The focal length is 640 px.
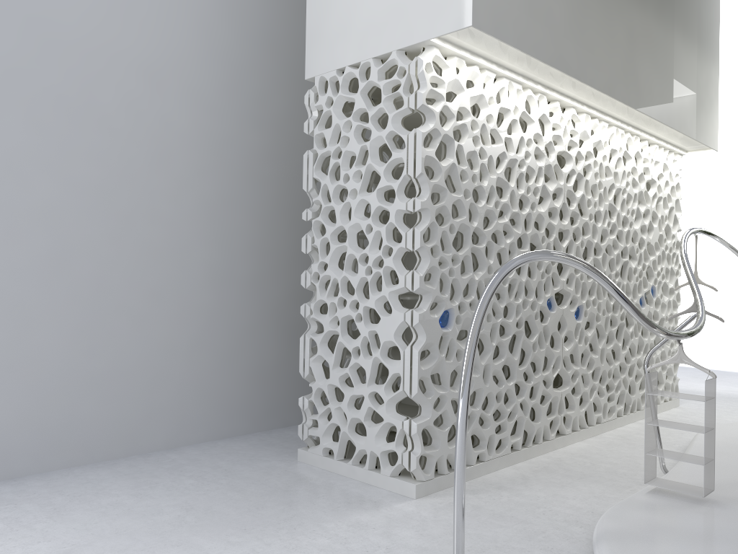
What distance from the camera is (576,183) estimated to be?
615 centimetres

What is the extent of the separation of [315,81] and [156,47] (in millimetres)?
1429

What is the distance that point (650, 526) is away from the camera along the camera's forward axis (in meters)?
3.52

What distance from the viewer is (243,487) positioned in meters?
4.50

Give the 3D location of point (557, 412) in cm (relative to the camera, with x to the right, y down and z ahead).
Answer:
(169, 121, 572)

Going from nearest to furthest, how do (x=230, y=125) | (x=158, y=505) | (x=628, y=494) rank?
(x=158, y=505) → (x=628, y=494) → (x=230, y=125)

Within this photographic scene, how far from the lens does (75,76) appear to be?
4.92 m

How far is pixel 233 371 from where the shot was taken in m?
5.95

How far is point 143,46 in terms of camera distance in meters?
5.31

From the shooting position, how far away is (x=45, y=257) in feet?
15.6

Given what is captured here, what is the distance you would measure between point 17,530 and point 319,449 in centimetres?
211

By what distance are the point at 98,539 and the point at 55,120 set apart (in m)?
3.04

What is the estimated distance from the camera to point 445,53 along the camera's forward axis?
4569mm

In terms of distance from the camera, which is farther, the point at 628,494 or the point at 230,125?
the point at 230,125

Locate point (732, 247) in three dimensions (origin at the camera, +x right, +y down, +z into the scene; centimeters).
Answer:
(378, -31, 665)

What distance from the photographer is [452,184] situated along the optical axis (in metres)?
4.78

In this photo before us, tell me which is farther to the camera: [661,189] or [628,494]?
[661,189]

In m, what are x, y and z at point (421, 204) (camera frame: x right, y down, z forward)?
(0.36, -0.49, 4.35)

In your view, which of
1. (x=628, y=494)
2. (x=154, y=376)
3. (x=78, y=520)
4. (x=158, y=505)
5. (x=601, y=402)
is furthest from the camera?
(x=601, y=402)

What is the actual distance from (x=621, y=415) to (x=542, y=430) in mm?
1662

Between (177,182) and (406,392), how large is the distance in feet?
9.01

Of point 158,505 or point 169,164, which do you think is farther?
point 169,164

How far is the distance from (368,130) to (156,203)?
275cm
